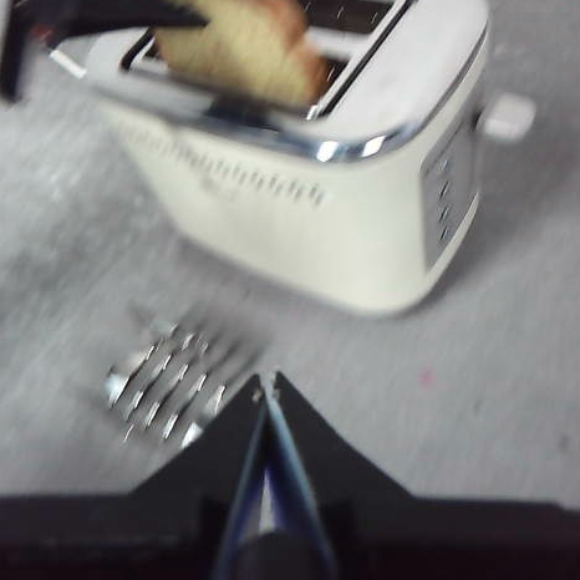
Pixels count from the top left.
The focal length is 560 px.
- How should I move, left or right, to get my gripper in line with the toaster?
- right
- How far should you strafe to line up with the bread (mm)? A rough figure will do.
- left by 9 millimetres
- Looking at this wrist-camera photo, should the end effector go up or down to be pointed right at the bread?
- up
